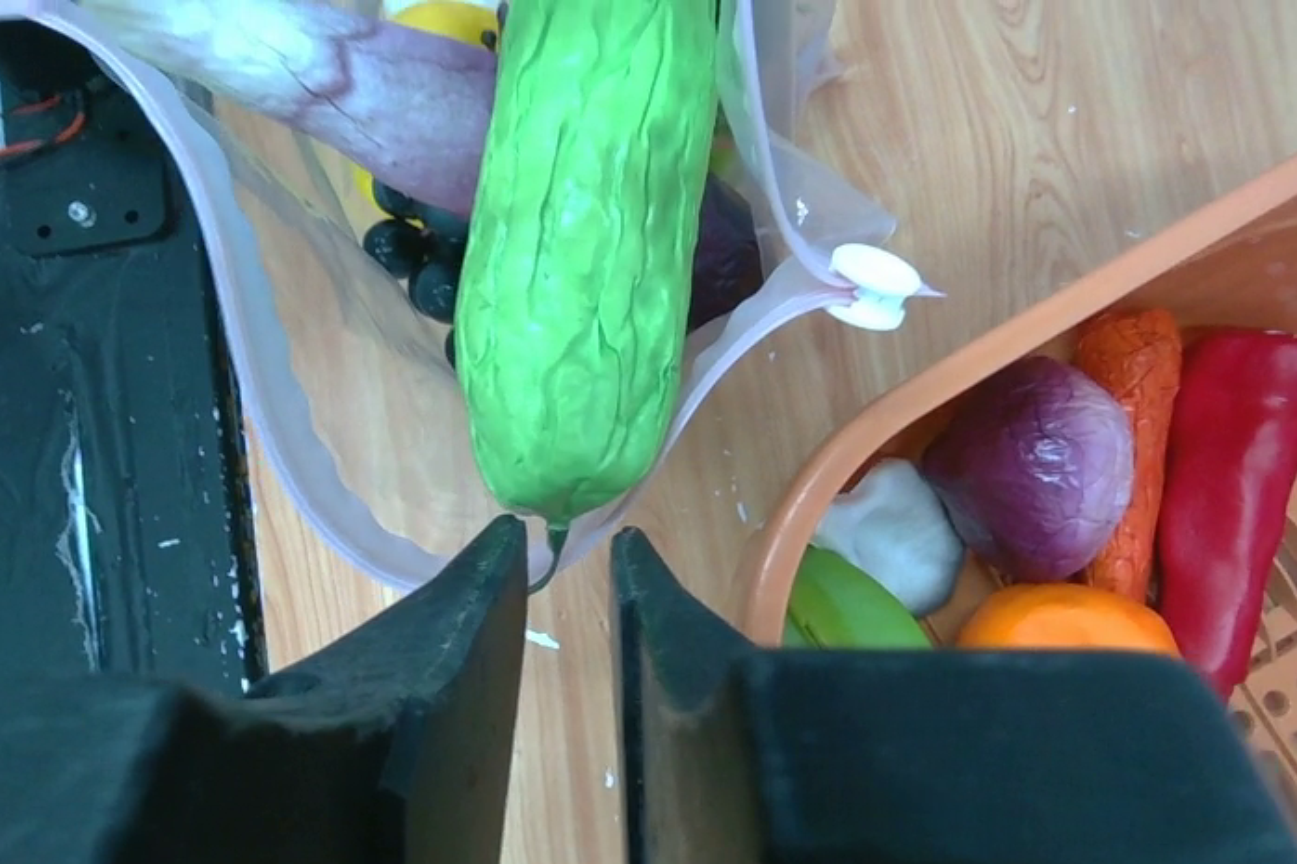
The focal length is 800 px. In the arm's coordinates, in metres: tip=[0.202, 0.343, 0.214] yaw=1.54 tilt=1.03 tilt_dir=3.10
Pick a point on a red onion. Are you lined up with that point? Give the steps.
Red onion: at (1035, 465)
Where the gripper would land, going straight down: (566, 537)
Gap right in the image ≈ 0.145 m
Gap up in the image ≈ 0.026 m
Image right, in the arm's axes = (cos(yaw), sin(yaw)) = (cos(1.54), sin(1.54)) = (0.031, 1.000)
Image up, in the arm's axes = (-sin(yaw), cos(yaw)) = (-1.000, 0.031)
Move = gap right · image right + gap up · image up = 0.145 · (0.031, 1.000) + 0.026 · (-1.000, 0.031) = (-0.022, 0.146) m
New position = tip + move = (0.202, 0.343) + (-0.022, 0.146) = (0.180, 0.489) m
Distance to move = √((-0.022)² + 0.146²) = 0.148 m
Lined up (within 0.02 m)? 0.148 ≥ 0.02, so no
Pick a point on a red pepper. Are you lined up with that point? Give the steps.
Red pepper: at (1232, 465)
Where the gripper would land, going straight down: (566, 537)
Gap right in the image ≈ 0.232 m
Gap up in the image ≈ 0.029 m
Image right, in the arm's axes = (cos(yaw), sin(yaw)) = (cos(1.54), sin(1.54)) = (0.031, 1.000)
Image up, in the arm's axes = (-sin(yaw), cos(yaw)) = (-1.000, 0.031)
Move = gap right · image right + gap up · image up = 0.232 · (0.031, 1.000) + 0.029 · (-1.000, 0.031) = (-0.022, 0.233) m
New position = tip + move = (0.202, 0.343) + (-0.022, 0.233) = (0.180, 0.576) m
Distance to move = √((-0.022)² + 0.233²) = 0.234 m
Lined up (within 0.02 m)? 0.234 ≥ 0.02, so no
